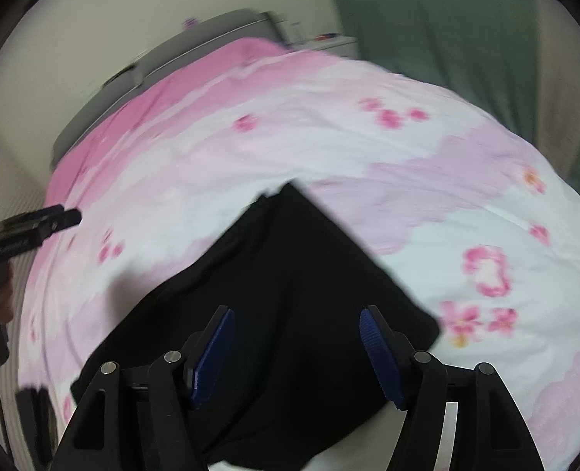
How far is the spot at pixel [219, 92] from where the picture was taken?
About 25.0 in.

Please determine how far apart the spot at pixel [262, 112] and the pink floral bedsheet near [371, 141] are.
About 9.9 in.

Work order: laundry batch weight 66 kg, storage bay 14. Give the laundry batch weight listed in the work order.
The laundry batch weight is 66 kg.

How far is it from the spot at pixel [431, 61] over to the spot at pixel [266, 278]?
About 59.3 in.

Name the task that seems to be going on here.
Handling or folding a black garment

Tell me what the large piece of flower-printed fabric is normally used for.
Covering a mattress

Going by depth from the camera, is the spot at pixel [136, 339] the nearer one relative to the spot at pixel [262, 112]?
Yep.

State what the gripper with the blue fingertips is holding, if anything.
Nothing; its jaws look open

